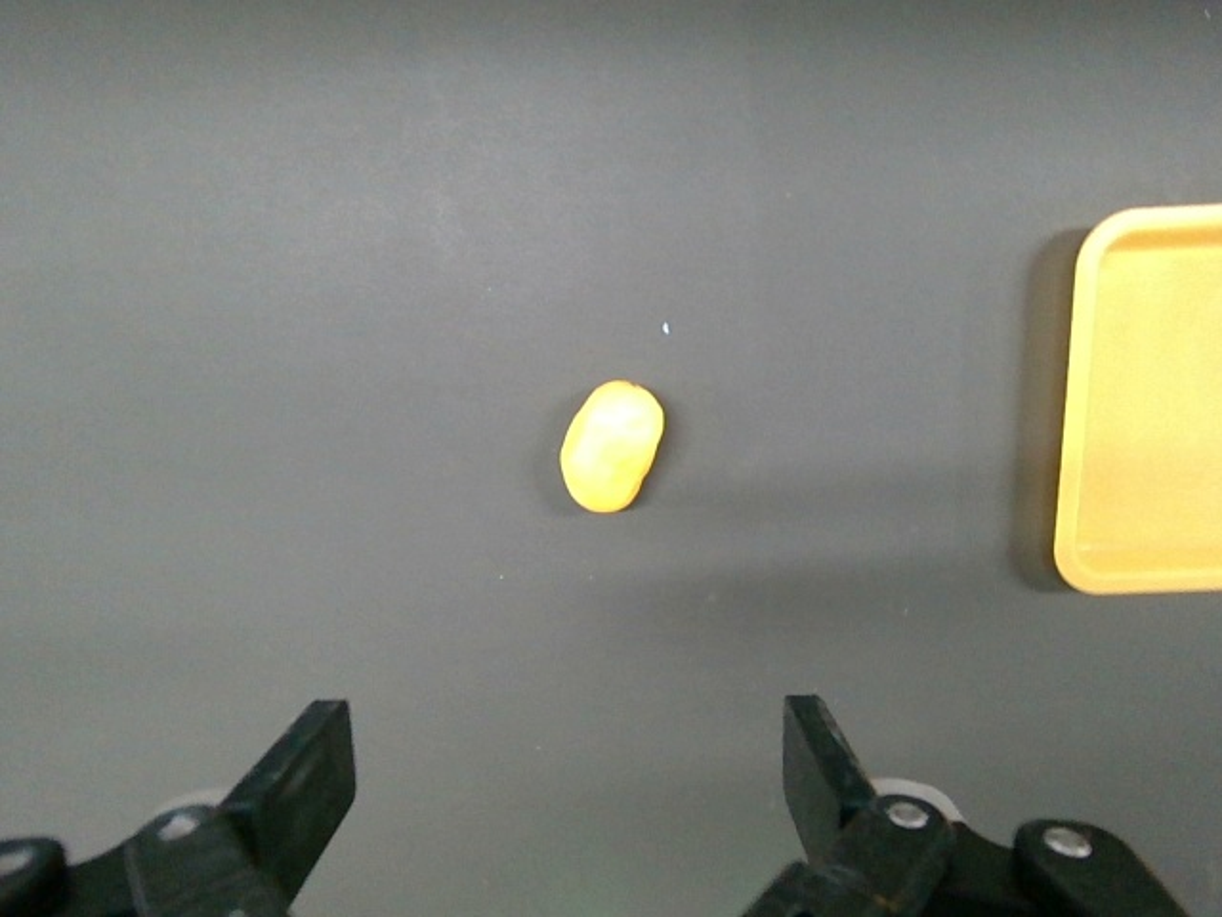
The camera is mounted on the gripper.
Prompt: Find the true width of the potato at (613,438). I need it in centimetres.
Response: 5.9

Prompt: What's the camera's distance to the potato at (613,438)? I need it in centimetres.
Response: 48.4

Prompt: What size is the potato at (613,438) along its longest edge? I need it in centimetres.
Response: 8.9

